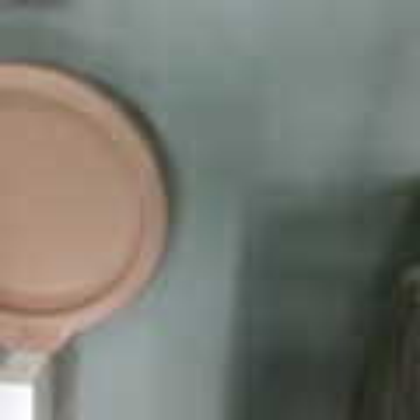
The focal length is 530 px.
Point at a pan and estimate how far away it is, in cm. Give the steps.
Location: (64, 211)
Edges: (83, 327), (84, 85)
Span in the image = sqrt((84 - 83)^2 + (327 - 85)^2) = 242 px
Actual span: about 12.0 cm
Depth = focal length * actual span / span in the image = 530 * 12.0 / 242 = 26.3 cm
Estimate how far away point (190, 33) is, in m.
0.24
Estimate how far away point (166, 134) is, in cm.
25.7
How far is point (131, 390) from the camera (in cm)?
30.8
